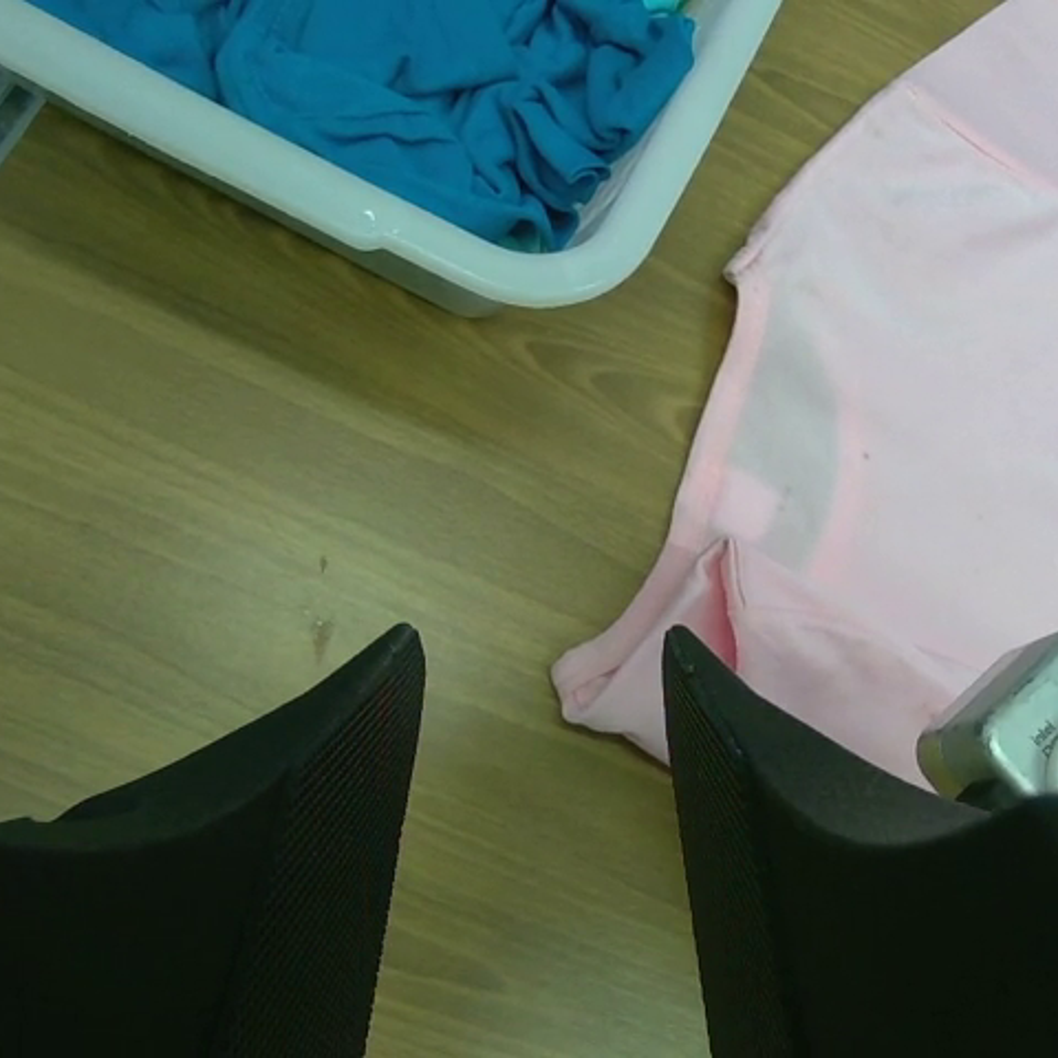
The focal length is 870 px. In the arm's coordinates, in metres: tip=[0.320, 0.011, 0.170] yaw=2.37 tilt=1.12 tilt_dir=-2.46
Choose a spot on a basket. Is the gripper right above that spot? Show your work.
Basket: pixel (441, 239)
Spot straight below the gripper: (450, 697)
Error right in the image ~ -0.016 m
Error up in the image ~ 0.107 m
Image right, in the arm's axes = (cos(yaw), sin(yaw)) = (cos(2.37), sin(2.37)) = (-0.717, 0.697)
Image up, in the arm's axes = (-sin(yaw), cos(yaw)) = (-0.697, -0.717)
Move = error right * image right + error up * image up = -0.016 * (-0.717, 0.697) + 0.107 * (-0.697, -0.717) = (-0.063, -0.088) m
New position = tip + move = (0.320, 0.011) + (-0.063, -0.088) = (0.257, -0.077) m
Distance to move = sqrt((-0.063)**2 + (-0.088)**2) = 0.108 m
Lined up (within 0.02 m)? 0.108 >= 0.02, so no
